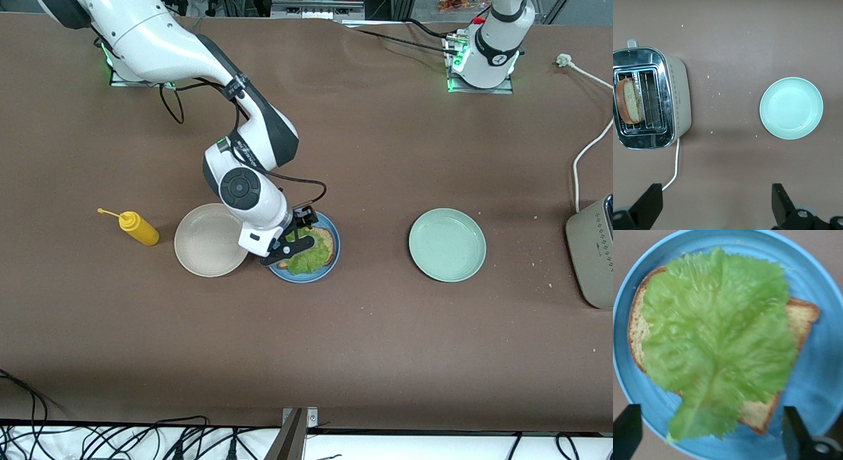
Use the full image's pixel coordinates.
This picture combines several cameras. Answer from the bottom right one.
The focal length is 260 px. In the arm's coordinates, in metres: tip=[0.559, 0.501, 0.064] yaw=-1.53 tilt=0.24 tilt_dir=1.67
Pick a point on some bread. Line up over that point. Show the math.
Bread: pixel (801, 322)
Going straight down, the gripper lands at: (727, 391)
Offset right in the image ~ 0.053 m
Offset up in the image ~ 0.053 m
Image right, in the arm's axes = (cos(yaw), sin(yaw)) = (cos(-1.53), sin(-1.53)) = (0.041, -0.999)
Image up, in the arm's axes = (-sin(yaw), cos(yaw)) = (0.999, 0.041)
Move = offset right * image right + offset up * image up = 0.053 * (0.041, -0.999) + 0.053 * (0.999, 0.041) = (0.055, -0.051) m
New position = tip + move = (0.559, 0.501) + (0.055, -0.051) = (0.614, 0.450) m
Length of the move = sqrt(0.055**2 + (-0.051)**2) = 0.075 m
Already lined up (within 0.02 m)? 0.075 >= 0.02, so no
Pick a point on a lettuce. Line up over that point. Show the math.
Lettuce: pixel (716, 338)
Going straight down, the gripper lands at: (727, 391)
Offset right in the image ~ -0.005 m
Offset up in the image ~ 0.042 m
Image right, in the arm's axes = (cos(yaw), sin(yaw)) = (cos(-1.53), sin(-1.53)) = (0.041, -0.999)
Image up, in the arm's axes = (-sin(yaw), cos(yaw)) = (0.999, 0.041)
Move = offset right * image right + offset up * image up = -0.005 * (0.041, -0.999) + 0.042 * (0.999, 0.041) = (0.042, 0.007) m
New position = tip + move = (0.559, 0.501) + (0.042, 0.007) = (0.601, 0.508) m
Length of the move = sqrt(0.042**2 + 0.007**2) = 0.043 m
Already lined up (within 0.02 m)? 0.043 >= 0.02, so no
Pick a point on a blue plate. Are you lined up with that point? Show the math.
Blue plate: pixel (824, 358)
Going straight down, the gripper lands at: (727, 391)
Offset right in the image ~ 0.071 m
Offset up in the image ~ 0.024 m
Image right, in the arm's axes = (cos(yaw), sin(yaw)) = (cos(-1.53), sin(-1.53)) = (0.041, -0.999)
Image up, in the arm's axes = (-sin(yaw), cos(yaw)) = (0.999, 0.041)
Move = offset right * image right + offset up * image up = 0.071 * (0.041, -0.999) + 0.024 * (0.999, 0.041) = (0.027, -0.070) m
New position = tip + move = (0.559, 0.501) + (0.027, -0.070) = (0.586, 0.431) m
Length of the move = sqrt(0.027**2 + (-0.070)**2) = 0.075 m
Lined up (within 0.02 m)? 0.075 >= 0.02, so no
